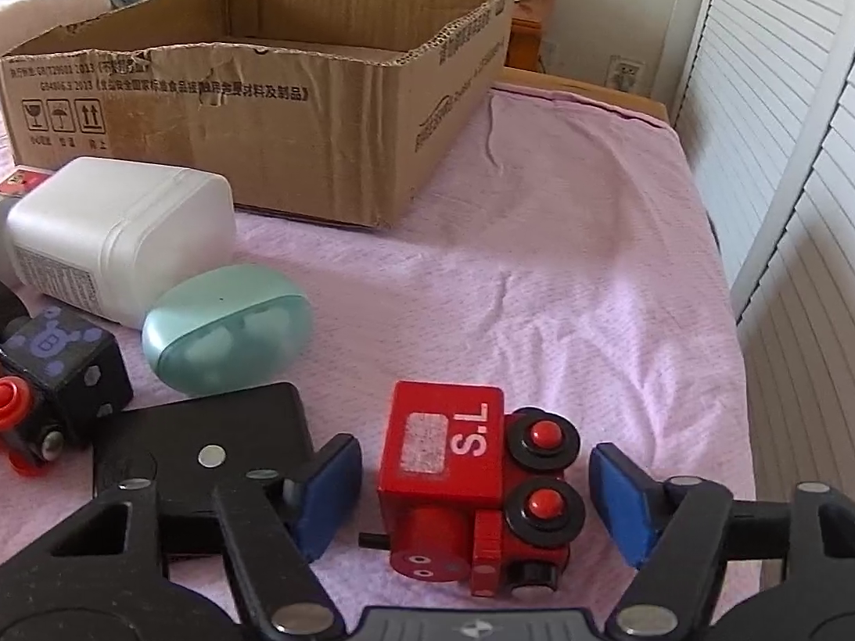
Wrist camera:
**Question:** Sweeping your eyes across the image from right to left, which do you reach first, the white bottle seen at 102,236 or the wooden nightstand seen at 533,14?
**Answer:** The wooden nightstand

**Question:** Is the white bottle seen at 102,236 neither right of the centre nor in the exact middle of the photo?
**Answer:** Yes

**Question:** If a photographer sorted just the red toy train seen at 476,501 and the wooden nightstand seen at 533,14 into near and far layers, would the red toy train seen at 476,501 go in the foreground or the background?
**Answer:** The foreground

